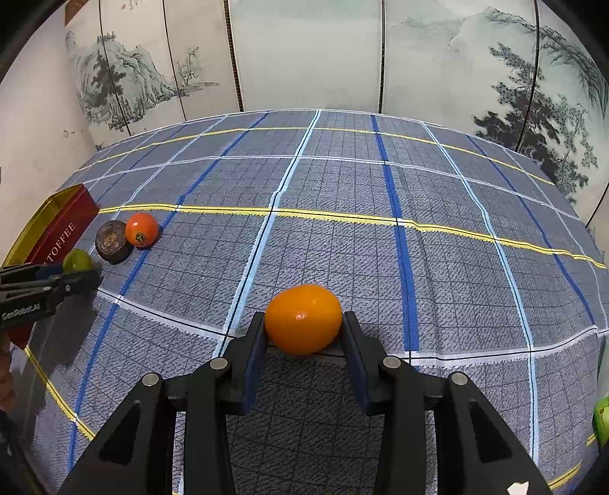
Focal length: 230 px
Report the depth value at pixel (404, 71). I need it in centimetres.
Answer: 49.6
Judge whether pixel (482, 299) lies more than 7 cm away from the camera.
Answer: yes
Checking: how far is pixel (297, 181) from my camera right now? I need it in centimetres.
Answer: 22.3
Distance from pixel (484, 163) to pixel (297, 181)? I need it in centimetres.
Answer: 30.2
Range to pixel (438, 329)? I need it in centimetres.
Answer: 11.7
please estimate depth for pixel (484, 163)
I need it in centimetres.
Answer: 26.2
